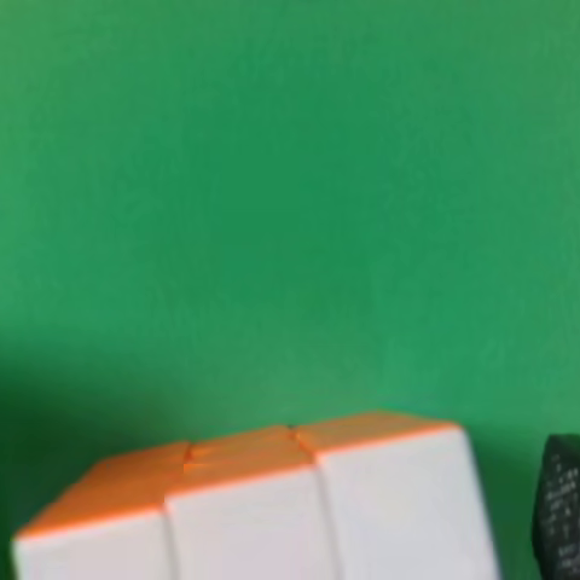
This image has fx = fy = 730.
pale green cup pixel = no pale green cup in this image
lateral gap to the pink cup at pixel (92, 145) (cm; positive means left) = not in frame
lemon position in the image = lemon not visible
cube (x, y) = (283, 514)
